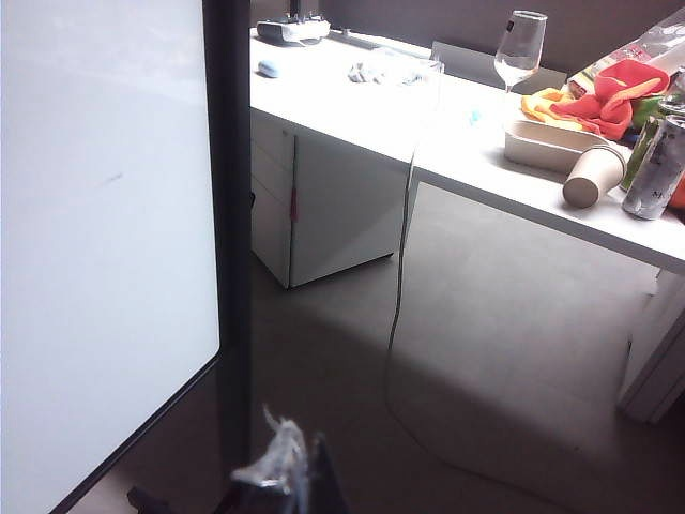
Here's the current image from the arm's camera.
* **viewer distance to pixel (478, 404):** 1409 millimetres
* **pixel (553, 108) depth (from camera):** 1096 millimetres
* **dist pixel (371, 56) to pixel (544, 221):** 714 millimetres
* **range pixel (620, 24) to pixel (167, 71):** 1171 millimetres
